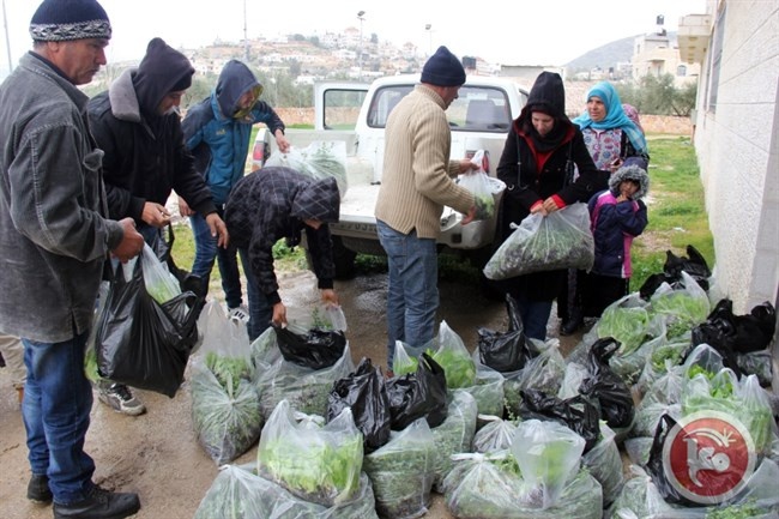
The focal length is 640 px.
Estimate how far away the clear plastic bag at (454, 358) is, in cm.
325.6
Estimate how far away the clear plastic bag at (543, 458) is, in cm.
244.1
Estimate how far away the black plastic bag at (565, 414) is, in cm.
280.3
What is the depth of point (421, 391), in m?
2.88
